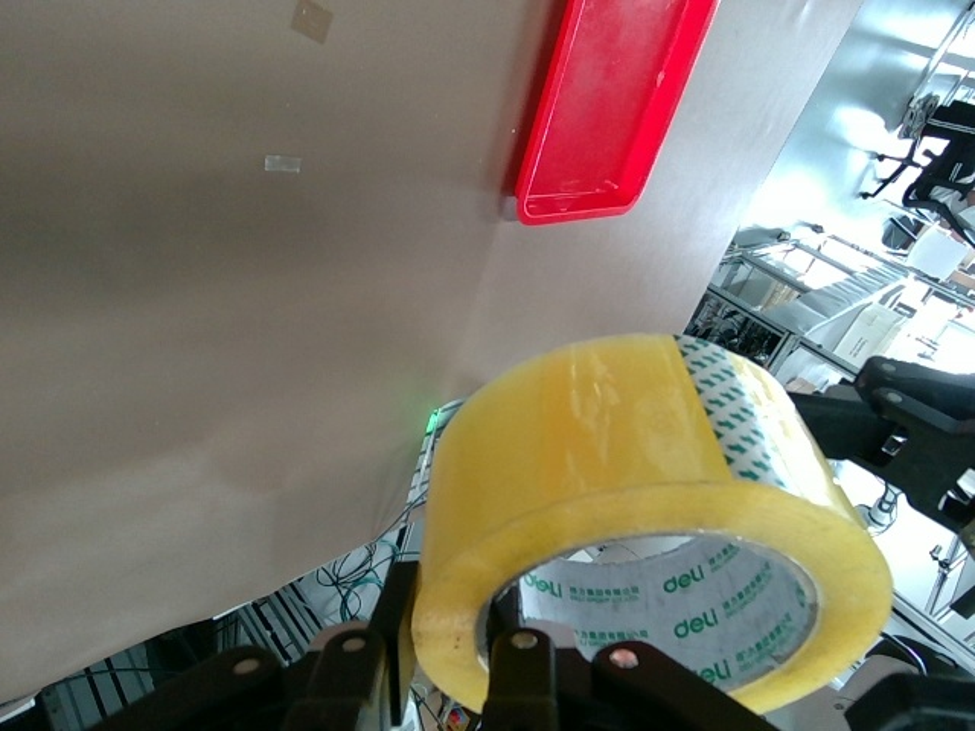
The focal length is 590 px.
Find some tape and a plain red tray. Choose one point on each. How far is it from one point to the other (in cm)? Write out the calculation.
Tape: at (614, 440), depth ≈ 11.3 cm
Plain red tray: at (625, 57), depth ≈ 70.7 cm
Offset across the image ≈ 41.7 cm
Depth offset = 70.7 - 11.3 = 59.4 cm
Straight-line distance = sqrt(offset across the image^2 + depth offset^2) = sqrt(41.7^2 + 59.4^2) = 72.6 cm
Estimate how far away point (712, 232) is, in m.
1.205
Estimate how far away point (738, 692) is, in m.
0.155
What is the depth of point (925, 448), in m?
0.300
